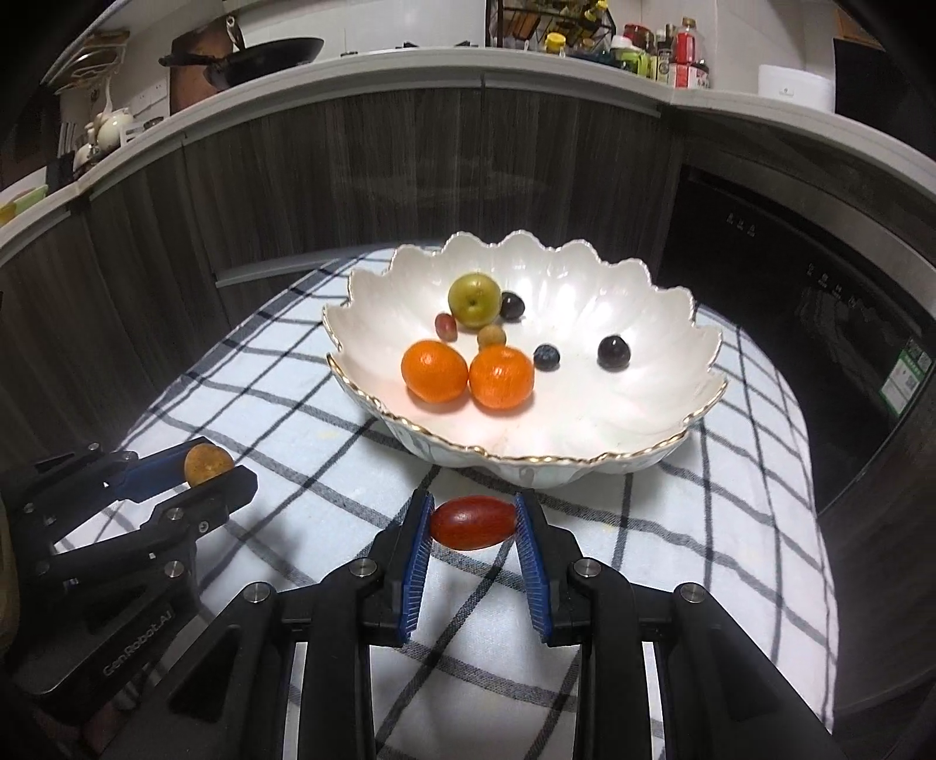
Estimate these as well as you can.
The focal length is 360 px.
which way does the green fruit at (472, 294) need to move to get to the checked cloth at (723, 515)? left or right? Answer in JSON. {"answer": "right"}
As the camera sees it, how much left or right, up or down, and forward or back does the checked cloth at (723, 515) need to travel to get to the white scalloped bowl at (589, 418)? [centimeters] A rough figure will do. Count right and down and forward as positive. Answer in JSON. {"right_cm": -8, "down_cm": -6, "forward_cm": 6}
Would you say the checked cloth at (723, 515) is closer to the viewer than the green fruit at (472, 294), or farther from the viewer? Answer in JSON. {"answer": "closer"}
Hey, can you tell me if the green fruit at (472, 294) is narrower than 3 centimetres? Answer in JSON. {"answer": false}
